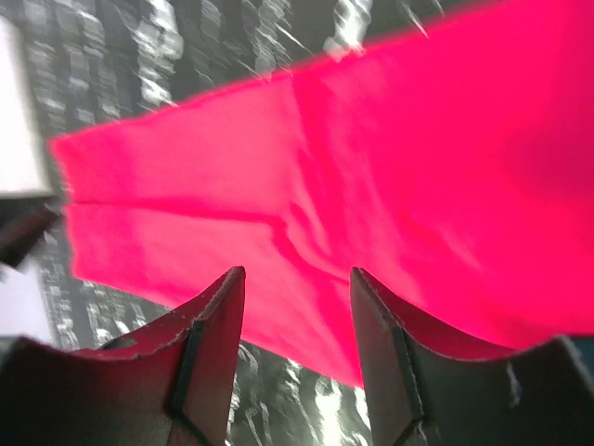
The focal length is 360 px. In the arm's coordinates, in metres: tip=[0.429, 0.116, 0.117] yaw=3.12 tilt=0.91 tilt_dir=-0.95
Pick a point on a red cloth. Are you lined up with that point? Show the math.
Red cloth: pixel (428, 163)
Spot straight below the gripper: (394, 234)
Offset right in the image ≈ 0.019 m
Offset up in the image ≈ 0.043 m
Image right, in the arm's axes = (cos(yaw), sin(yaw)) = (cos(3.12), sin(3.12)) = (-1.000, 0.022)
Image up, in the arm's axes = (-sin(yaw), cos(yaw)) = (-0.022, -1.000)
Move = offset right × image right + offset up × image up = 0.019 × (-1.000, 0.022) + 0.043 × (-0.022, -1.000) = (-0.020, -0.043) m
Goal = tip + move = (0.429, 0.116) + (-0.020, -0.043) = (0.409, 0.073) m
Length of the move = √((-0.020)² + (-0.043)²) = 0.047 m
Lined up (within 0.02 m)? 0.047 ≥ 0.02, so no
